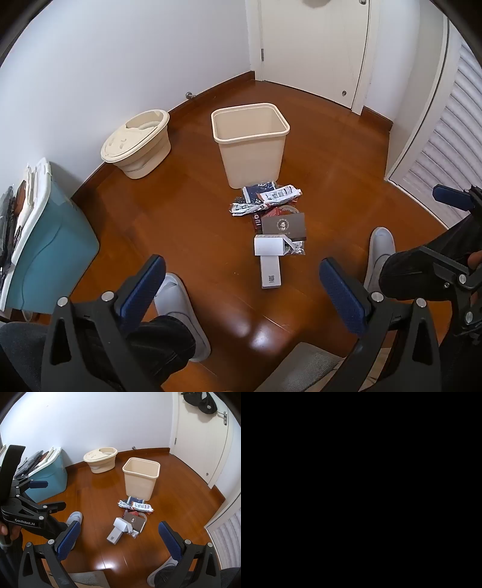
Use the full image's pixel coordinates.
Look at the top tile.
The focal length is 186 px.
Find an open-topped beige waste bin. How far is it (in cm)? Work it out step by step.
Position in the image: (249, 144)
Endpoints: (219, 151), (286, 137)
Span in pixels = sqrt((286 - 219)^2 + (151 - 137)^2) = 68 px
True span: about 21.1 cm
Distance = focal length * true span / span in pixels = 186 * 21.1 / 68 = 57.7 cm
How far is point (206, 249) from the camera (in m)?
0.62
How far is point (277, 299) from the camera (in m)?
0.51
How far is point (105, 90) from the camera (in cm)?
61.0
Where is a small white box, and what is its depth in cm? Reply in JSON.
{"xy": [269, 246], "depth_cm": 51.7}
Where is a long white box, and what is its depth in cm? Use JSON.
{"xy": [271, 271], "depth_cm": 50.4}
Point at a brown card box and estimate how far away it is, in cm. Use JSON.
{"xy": [283, 225], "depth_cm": 56.3}
